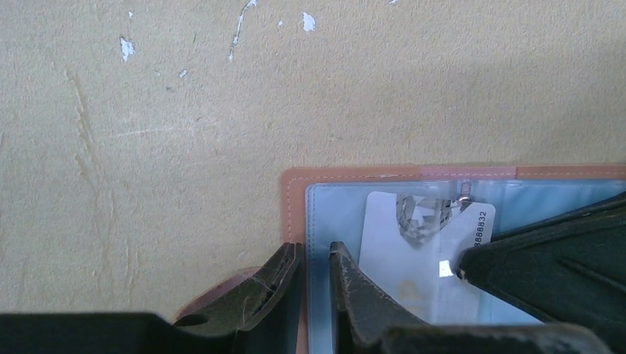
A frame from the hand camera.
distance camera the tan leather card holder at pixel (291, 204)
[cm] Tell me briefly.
15.6 centimeters, roughly.

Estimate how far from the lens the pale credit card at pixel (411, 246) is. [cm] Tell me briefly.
It's roughly 15.3 centimeters from the lens.

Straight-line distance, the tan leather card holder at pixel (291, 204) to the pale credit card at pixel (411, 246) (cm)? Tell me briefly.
About 5.4 centimeters apart.

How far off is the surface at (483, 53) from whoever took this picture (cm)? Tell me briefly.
14.9 centimeters.

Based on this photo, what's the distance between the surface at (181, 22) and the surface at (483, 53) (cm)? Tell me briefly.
Around 12.2 centimeters.

